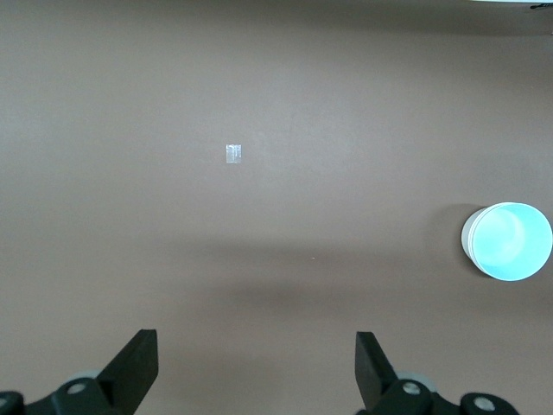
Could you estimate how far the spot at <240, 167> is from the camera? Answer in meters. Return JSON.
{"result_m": 0.56}

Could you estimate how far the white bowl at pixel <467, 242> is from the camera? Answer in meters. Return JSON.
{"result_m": 0.53}

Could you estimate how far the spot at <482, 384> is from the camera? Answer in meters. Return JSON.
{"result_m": 0.58}

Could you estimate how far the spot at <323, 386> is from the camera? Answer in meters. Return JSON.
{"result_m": 0.59}

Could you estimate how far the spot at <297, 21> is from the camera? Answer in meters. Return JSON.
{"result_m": 0.53}

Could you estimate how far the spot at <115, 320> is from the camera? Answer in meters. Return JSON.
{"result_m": 0.59}

